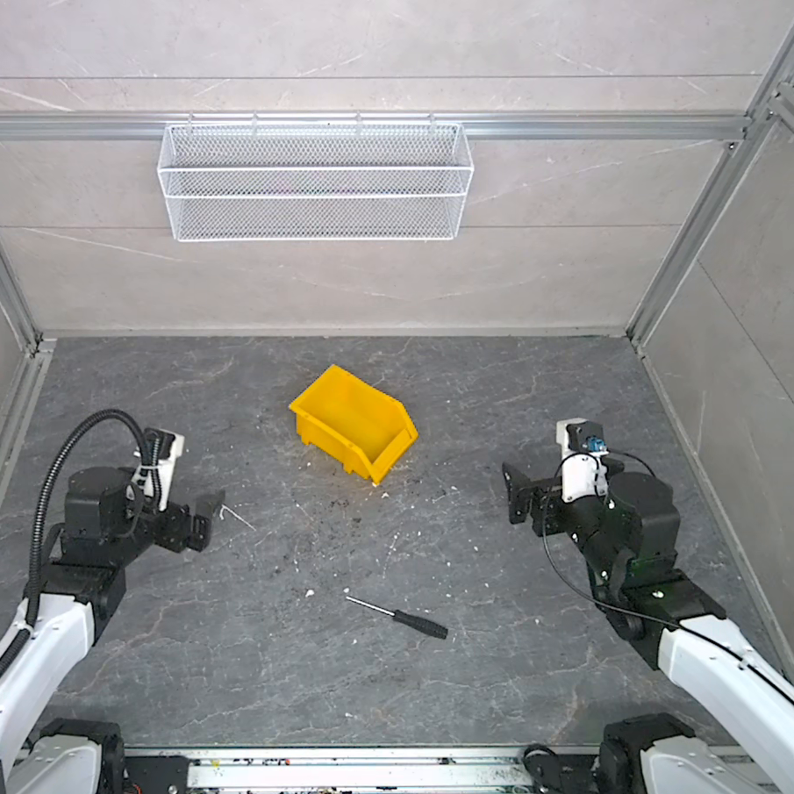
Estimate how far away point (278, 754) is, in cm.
78.4
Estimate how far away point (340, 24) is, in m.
0.842
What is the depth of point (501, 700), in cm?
81.8
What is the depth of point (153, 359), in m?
1.198
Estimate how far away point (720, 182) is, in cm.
100.5
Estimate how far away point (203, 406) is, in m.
1.123
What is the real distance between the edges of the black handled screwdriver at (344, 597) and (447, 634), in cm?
14.7
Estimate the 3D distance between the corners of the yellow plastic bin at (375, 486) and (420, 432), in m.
0.124
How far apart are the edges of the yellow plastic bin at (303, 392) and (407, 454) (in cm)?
19.6
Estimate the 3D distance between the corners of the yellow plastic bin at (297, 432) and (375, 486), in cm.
15.2
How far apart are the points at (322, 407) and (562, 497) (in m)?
0.448
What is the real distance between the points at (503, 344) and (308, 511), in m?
0.520
